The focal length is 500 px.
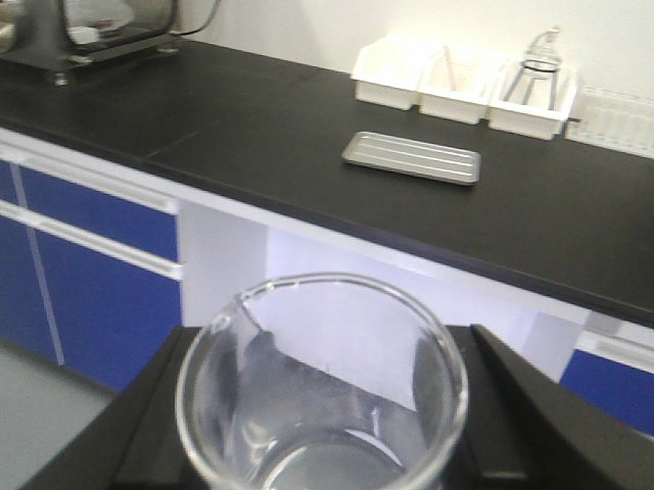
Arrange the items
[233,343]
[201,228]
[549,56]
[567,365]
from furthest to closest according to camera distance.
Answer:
[549,56] → [201,228] → [567,365] → [233,343]

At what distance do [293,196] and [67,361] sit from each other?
88.0 cm

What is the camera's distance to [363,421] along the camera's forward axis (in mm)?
124

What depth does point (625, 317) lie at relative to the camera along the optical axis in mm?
635

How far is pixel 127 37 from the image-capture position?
1.229 m

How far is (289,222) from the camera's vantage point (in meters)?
0.768

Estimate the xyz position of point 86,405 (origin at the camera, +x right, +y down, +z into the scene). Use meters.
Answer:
(-0.615, 0.457, 1.308)

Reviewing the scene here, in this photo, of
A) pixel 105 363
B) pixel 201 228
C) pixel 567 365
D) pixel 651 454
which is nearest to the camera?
pixel 651 454

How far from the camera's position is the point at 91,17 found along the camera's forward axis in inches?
46.10

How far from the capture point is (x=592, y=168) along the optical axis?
970mm

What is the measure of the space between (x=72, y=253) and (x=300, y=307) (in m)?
1.096

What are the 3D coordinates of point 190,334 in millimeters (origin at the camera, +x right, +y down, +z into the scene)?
(-31, 24, 115)

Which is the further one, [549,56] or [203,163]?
[549,56]

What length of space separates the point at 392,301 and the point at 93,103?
1074mm

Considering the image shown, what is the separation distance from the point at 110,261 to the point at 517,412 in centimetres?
105.5

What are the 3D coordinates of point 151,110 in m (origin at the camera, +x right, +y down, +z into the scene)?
(-0.352, -0.237, 1.025)

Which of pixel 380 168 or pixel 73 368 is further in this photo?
pixel 73 368

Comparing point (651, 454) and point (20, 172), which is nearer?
point (651, 454)

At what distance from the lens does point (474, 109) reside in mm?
1107

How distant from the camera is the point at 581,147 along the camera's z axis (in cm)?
106.3

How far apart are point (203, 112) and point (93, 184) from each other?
25.9 cm

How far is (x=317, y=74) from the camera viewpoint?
135.8cm
